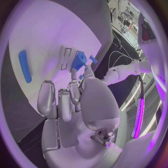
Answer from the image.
<question>Which has the lower depth value, pixel <63, 39> or pixel <80, 43>?</question>
<answer>Pixel <63, 39>.</answer>
<question>closest to cam between pixel <90, 50> and pixel <113, 37>?</question>
<answer>Pixel <90, 50>.</answer>
<question>Please compute the straight-line distance between pixel <63, 39> and pixel <73, 45>.</question>
<answer>3.7 cm.</answer>
<question>Tell me the distance from the viewpoint to pixel <63, 71>.</question>
<answer>15.7 cm.</answer>
<question>What is the distance between the camera and pixel <73, 45>?</question>
<answer>11.8 cm.</answer>
